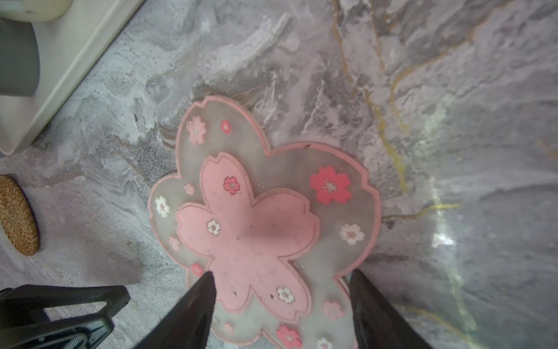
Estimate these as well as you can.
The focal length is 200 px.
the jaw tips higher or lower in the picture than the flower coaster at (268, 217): lower
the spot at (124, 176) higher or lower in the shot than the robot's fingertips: higher
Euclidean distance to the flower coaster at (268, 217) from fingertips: 30 millimeters
